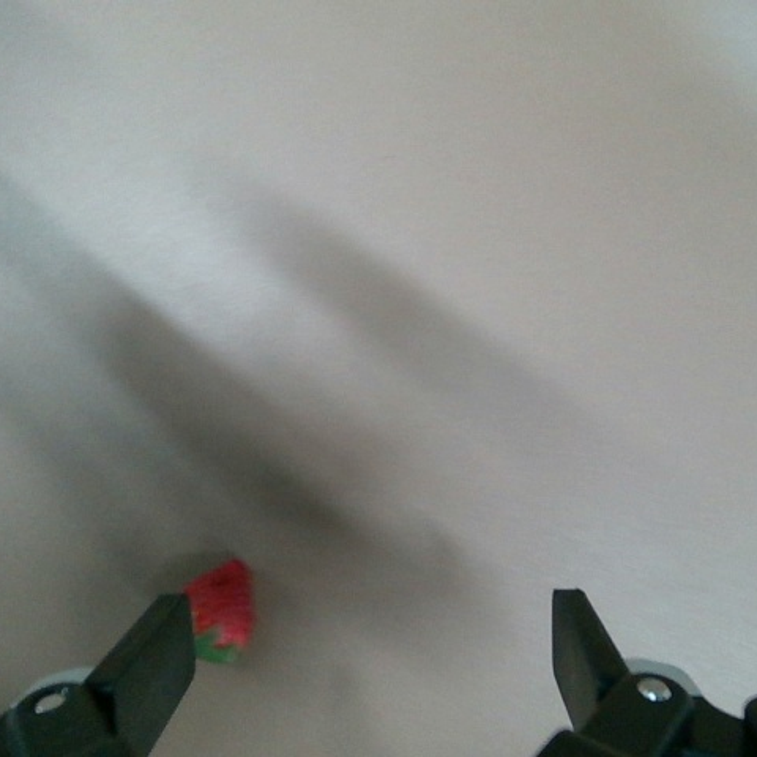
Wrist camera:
how much to nudge the hand left or right for the red strawberry @ (223,606)
Use cm. Roughly is fine. Use a full sentence.
Answer: For the fingers to line up with the red strawberry @ (223,606), the hand should shift 6 cm to the left.
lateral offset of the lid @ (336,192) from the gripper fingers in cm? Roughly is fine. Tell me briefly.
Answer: No lid in view, so I can't say.
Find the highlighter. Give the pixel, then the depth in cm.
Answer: I'd need a view that shows the highlighter, and this one doesn't.
